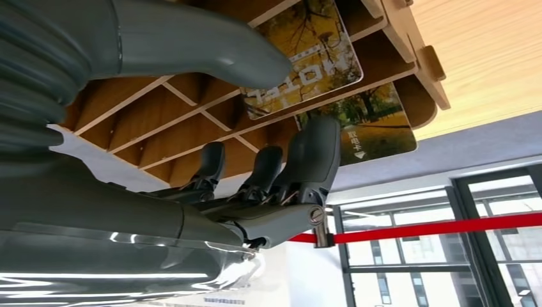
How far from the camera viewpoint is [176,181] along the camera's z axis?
236 millimetres

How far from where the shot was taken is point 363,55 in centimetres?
14.9
